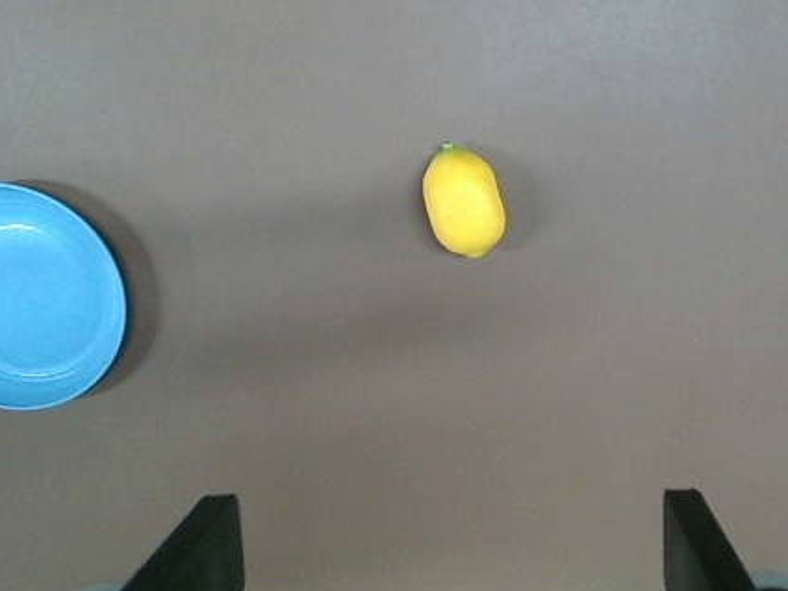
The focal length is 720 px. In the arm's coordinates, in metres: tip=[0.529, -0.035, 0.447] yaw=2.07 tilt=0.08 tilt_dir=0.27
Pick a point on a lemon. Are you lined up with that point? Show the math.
Lemon: pixel (466, 210)
Going straight down, the gripper lands at: (491, 216)
Offset right in the image ≈ -0.019 m
Offset up in the image ≈ 0.006 m
Image right, in the arm's axes = (cos(yaw), sin(yaw)) = (cos(2.07), sin(2.07)) = (-0.479, 0.878)
Image up, in the arm's axes = (-sin(yaw), cos(yaw)) = (-0.878, -0.479)
Move = offset right * image right + offset up * image up = -0.019 * (-0.479, 0.878) + 0.006 * (-0.878, -0.479) = (0.004, -0.020) m
New position = tip + move = (0.529, -0.035) + (0.004, -0.020) = (0.533, -0.055) m
Length of the move = sqrt(0.004^2 + (-0.020)^2) = 0.02040 m
Lined up (within 0.02 m)? 0.02040 >= 0.02, so no
